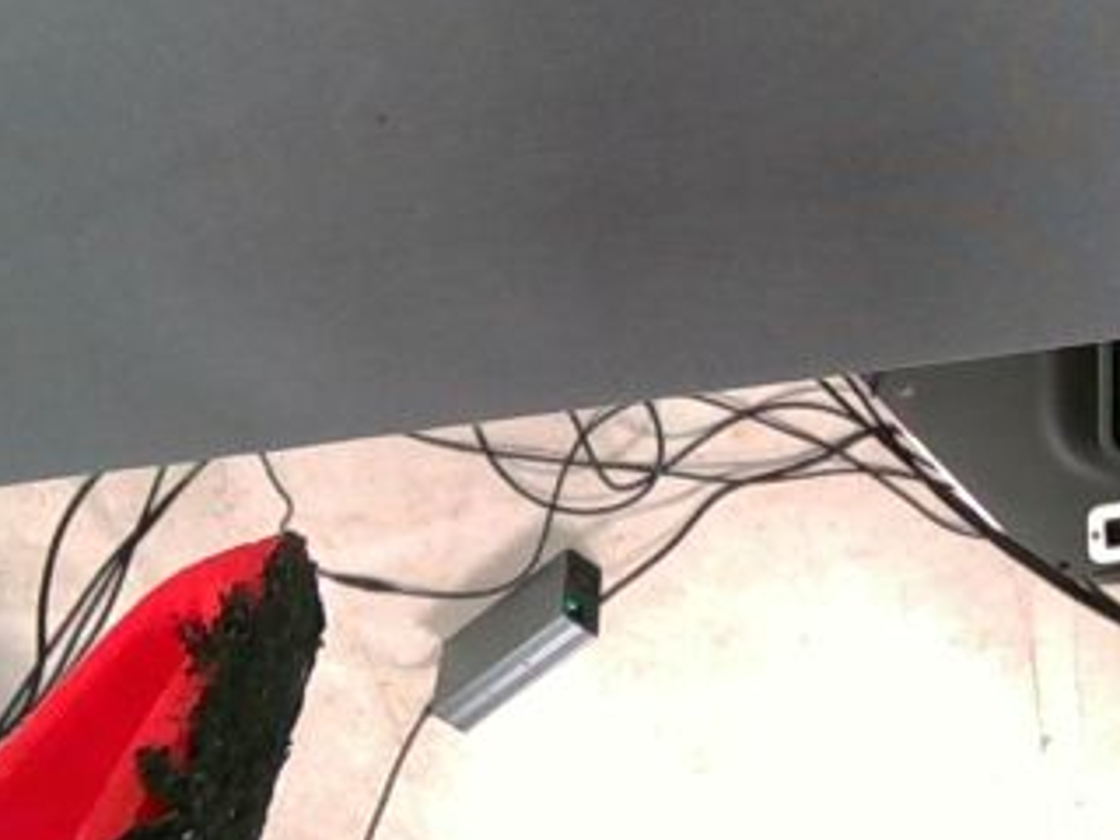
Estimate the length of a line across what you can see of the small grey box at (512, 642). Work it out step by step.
Physical size ≈ 22.6 cm
Edges: (431, 704), (599, 578)
Size in the image = √((599 - 431)² + (704 - 578)²) = 210 px
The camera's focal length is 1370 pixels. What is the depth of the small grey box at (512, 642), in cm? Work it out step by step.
Depth = focal length × physical size / size in the image = 1370 × 22.6 / 210 = 147.4 cm
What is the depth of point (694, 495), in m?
1.440
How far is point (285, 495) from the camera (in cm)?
141.4
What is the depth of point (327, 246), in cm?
22.3
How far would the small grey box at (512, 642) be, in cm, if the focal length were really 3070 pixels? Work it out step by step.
Depth = focal length × physical size / size in the image = 3070 × 22.6 / 210 = 330.4 cm
